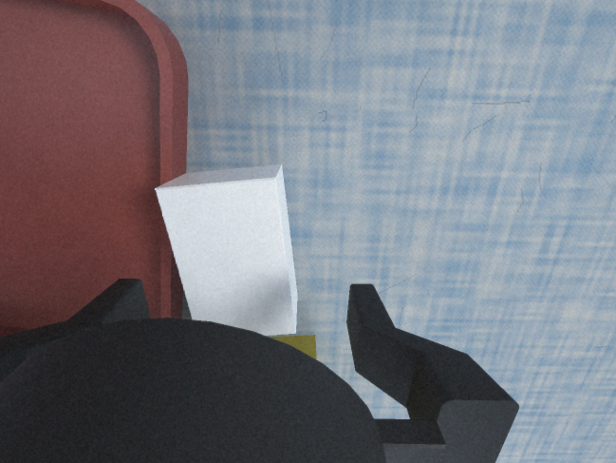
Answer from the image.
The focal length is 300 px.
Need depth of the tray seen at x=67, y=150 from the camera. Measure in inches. 6.1 inches.
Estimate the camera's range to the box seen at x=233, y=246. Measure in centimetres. 13.9 centimetres.
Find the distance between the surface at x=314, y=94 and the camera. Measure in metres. 0.150 metres.
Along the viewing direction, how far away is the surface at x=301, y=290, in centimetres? 19.2 centimetres.
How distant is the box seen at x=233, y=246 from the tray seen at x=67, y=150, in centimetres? 10.5 centimetres.
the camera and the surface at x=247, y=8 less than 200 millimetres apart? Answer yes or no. Yes.
